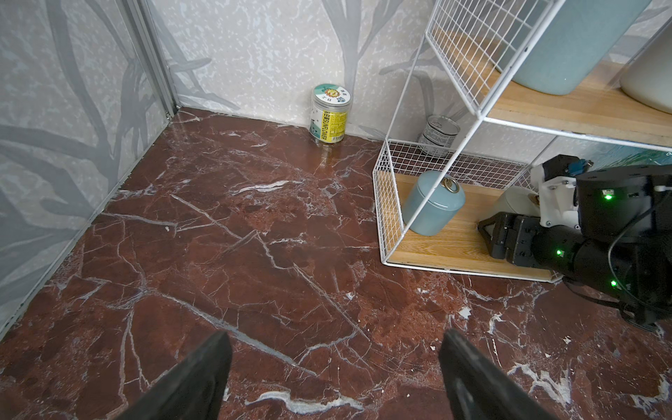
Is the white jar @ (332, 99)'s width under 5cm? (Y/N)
N.
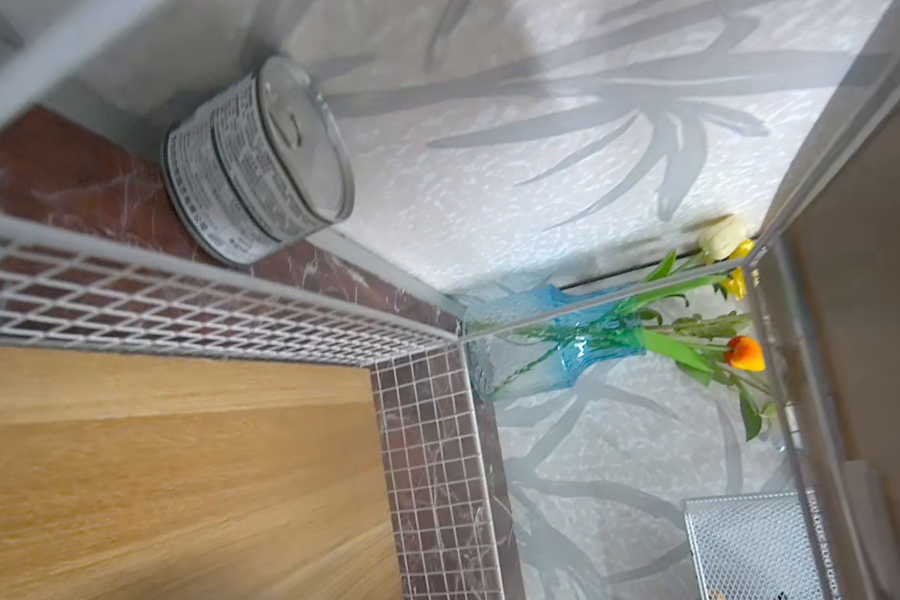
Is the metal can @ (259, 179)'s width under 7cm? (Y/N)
N.
